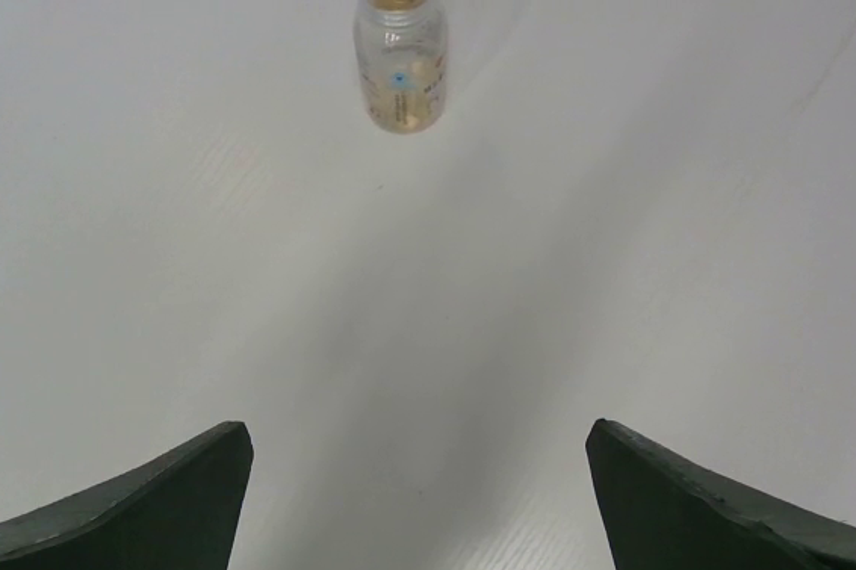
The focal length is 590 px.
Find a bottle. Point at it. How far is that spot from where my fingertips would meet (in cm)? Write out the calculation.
Where the fingertips would meet: pixel (418, 433), depth ~ 14.9 cm
Bottle: pixel (401, 34), depth ~ 29.2 cm
Ahead = object depth - fingertip depth = 29.2 - 14.9 = 14.3 cm
Right of the fingertips ~ -0.9 cm
Down from the fingertips ~ -18.2 cm
Total distance = sqrt(ahead**2 + right**2 + down**2) = sqrt(14.3**2 + (-0.9)**2 + (-18.2)**2) = 23.2 cm
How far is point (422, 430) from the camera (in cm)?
32.8
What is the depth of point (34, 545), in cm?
7.4
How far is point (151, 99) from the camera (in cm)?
37.3
